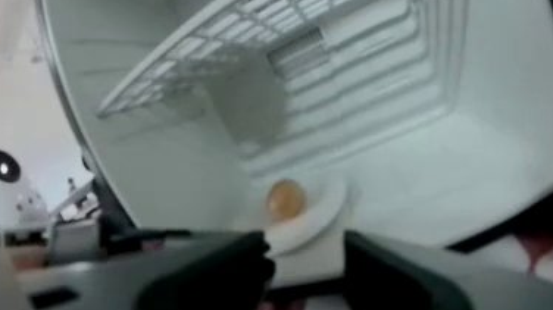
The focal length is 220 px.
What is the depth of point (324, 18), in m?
0.293
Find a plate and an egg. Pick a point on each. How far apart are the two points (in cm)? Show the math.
Plate: at (322, 216), depth ≈ 21.9 cm
Egg: at (286, 197), depth ≈ 23.9 cm
Offset across the image ≈ 4.2 cm
Depth offset = 23.9 - 21.9 = 2.0 cm
Straight-line distance = √(offset across the image² + depth offset²) = √(4.2² + 2.0²) = 4.7 cm
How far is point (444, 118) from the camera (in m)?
0.272
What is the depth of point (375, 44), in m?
0.292
